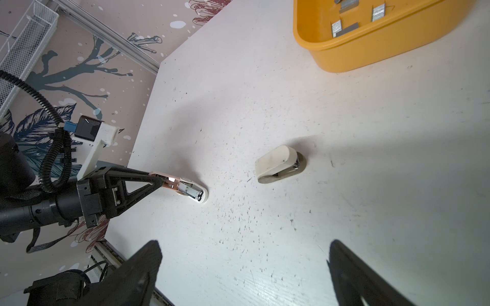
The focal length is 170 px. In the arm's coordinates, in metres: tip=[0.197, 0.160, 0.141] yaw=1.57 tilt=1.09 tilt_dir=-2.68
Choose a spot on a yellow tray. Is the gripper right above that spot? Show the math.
Yellow tray: at (416, 21)
Spot straight below the gripper: (321, 242)
Offset right in the picture ≈ 0.128 m
Offset up in the picture ≈ 0.163 m
Picture right, in the arm's axes = (cos(yaw), sin(yaw)) = (cos(1.57), sin(1.57)) = (0.001, 1.000)
Picture up, in the arm's axes = (-sin(yaw), cos(yaw)) = (-1.000, 0.001)
Move = offset right × picture right + offset up × picture up = 0.128 × (0.001, 1.000) + 0.163 × (-1.000, 0.001) = (-0.163, 0.128) m
Target = tip + move = (0.197, 0.160) + (-0.163, 0.128) = (0.034, 0.288) m
Distance to move = √((-0.163)² + 0.128²) = 0.207 m
Lined up (within 0.02 m)? 0.207 ≥ 0.02, so no
